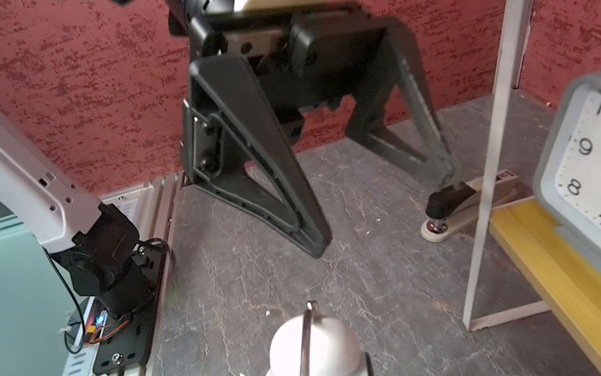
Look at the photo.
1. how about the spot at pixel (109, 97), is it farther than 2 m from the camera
No
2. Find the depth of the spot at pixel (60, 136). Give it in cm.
Approx. 67.2 cm
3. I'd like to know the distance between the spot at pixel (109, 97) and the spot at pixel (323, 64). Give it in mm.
Approx. 606 mm
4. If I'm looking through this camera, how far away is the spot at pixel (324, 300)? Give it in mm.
Approx. 440 mm
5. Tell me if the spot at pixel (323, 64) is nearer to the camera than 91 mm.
No
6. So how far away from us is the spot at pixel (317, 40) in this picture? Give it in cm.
Approx. 16.1 cm
